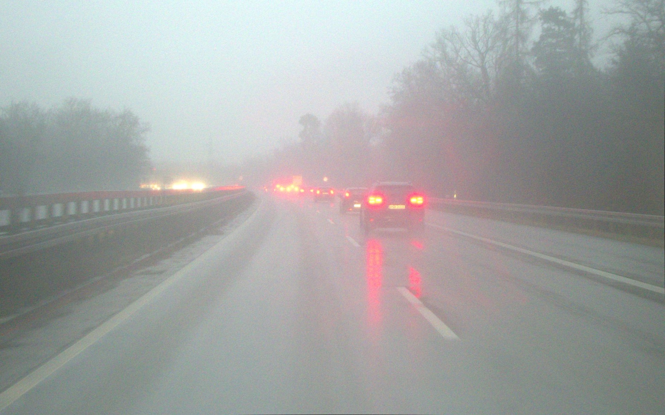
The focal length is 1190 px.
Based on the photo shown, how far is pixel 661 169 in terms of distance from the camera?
2716 centimetres

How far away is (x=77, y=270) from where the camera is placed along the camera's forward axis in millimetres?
15355

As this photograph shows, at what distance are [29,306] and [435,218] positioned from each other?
23.1 meters

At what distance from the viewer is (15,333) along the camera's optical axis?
1158 cm

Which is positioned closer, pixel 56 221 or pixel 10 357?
pixel 10 357

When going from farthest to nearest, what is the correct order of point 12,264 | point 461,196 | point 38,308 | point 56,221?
point 461,196 → point 56,221 → point 12,264 → point 38,308

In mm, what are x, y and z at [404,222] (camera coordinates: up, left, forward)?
(-570, -2204, 35161)

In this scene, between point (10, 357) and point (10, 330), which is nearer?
point (10, 357)

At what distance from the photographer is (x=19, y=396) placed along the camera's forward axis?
851 cm

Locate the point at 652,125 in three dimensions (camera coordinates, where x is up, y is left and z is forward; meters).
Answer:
(1.79, -7.38, 27.25)

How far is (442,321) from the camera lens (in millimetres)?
13404

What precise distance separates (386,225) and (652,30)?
11.0 m

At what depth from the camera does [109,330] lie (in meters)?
12.1

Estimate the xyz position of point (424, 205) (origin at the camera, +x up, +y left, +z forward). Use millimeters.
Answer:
(-74, -2789, 35105)

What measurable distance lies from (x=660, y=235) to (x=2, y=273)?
17475mm

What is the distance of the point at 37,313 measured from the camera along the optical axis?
12756mm

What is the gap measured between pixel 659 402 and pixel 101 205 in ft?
56.8

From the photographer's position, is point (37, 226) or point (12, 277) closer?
point (12, 277)

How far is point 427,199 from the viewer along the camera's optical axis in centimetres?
3509

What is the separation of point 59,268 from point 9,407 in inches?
295

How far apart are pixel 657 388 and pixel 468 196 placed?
2424 inches

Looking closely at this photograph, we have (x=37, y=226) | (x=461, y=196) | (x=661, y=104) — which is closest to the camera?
(x=37, y=226)

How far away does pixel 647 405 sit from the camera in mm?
8172
